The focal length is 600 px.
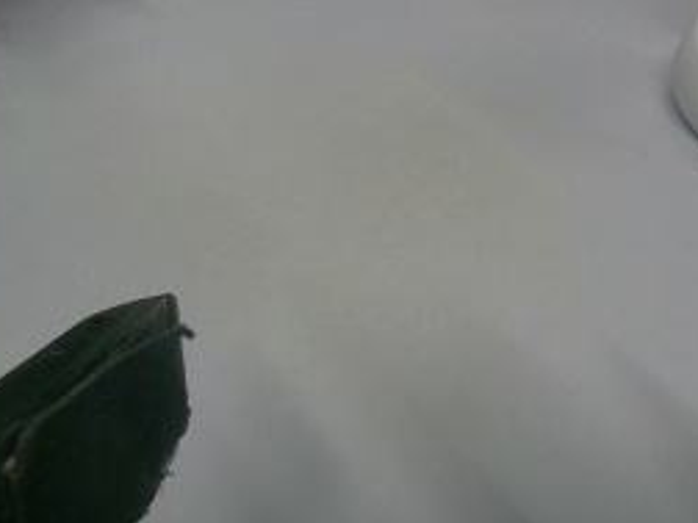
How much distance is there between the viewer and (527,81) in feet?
0.858

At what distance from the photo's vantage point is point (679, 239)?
187 millimetres

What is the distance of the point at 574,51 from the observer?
280 millimetres

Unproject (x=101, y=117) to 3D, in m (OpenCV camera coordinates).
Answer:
(-0.099, -0.058, 0.256)

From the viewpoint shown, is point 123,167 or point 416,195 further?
point 123,167

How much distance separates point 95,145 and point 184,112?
0.037 metres

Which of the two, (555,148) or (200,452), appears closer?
(200,452)

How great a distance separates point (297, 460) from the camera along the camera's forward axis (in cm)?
14.4

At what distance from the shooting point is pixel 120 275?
0.630 feet

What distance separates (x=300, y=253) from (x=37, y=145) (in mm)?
122

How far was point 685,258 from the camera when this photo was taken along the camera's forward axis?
0.594 feet

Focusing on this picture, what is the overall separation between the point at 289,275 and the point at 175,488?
70mm

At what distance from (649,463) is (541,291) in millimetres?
58

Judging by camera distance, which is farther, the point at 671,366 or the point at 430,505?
the point at 671,366

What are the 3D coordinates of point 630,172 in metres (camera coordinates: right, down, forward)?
(0.104, -0.033, 0.213)

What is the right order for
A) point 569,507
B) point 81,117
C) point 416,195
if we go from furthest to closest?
1. point 81,117
2. point 416,195
3. point 569,507

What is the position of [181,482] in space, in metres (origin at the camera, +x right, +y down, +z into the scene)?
(-0.038, 0.051, 0.142)

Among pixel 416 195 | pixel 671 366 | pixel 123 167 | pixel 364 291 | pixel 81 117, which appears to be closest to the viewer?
pixel 671 366

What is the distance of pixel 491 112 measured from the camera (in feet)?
0.805

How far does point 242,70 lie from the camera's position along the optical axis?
0.914 feet

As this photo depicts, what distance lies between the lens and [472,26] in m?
0.301

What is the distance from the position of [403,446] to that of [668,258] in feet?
0.350

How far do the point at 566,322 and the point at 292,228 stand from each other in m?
0.092
